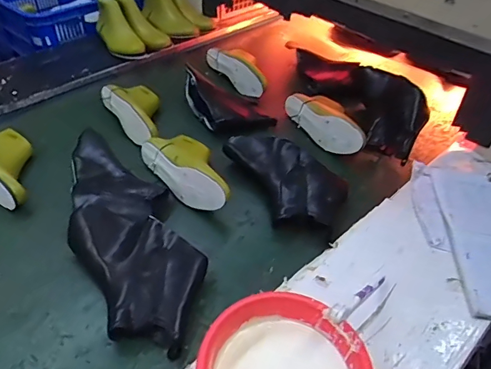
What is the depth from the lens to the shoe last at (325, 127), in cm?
96.1
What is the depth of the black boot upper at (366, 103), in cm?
101.2
